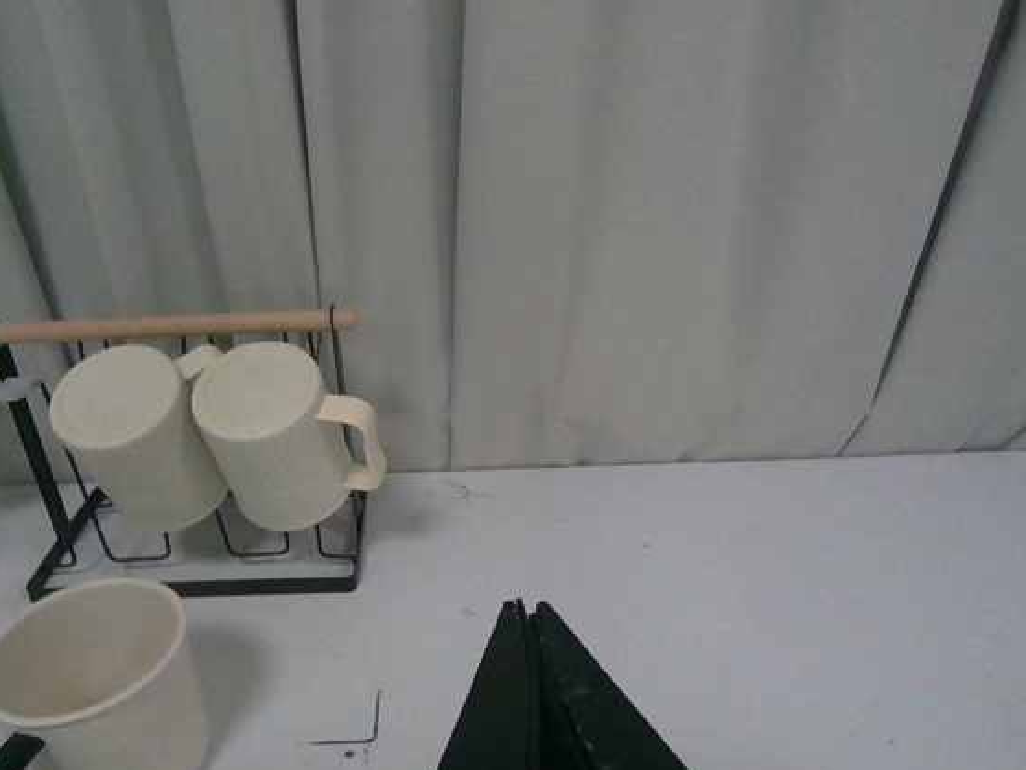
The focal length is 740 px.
Compared with the small white mug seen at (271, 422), is the cup further right or left in the photo? Left.
Based on the photo, is the small white mug narrow enough to grip with fingers that open to 42 millimeters? Answer yes or no. No.
